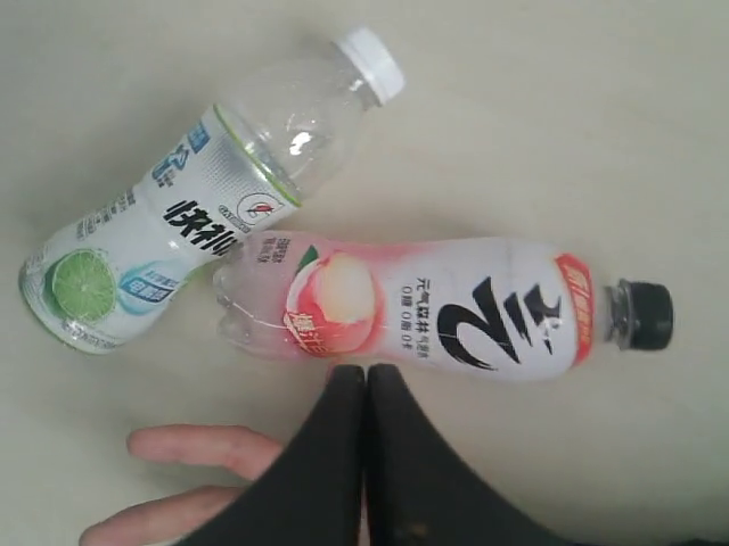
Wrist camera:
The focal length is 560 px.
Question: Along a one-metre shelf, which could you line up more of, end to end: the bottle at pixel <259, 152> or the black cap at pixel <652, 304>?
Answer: The black cap.

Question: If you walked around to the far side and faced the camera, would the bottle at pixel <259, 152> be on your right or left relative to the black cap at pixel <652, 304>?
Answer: Right.

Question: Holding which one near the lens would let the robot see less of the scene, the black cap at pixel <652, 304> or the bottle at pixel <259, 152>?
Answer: The bottle.

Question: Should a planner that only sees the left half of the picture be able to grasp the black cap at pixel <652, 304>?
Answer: No.

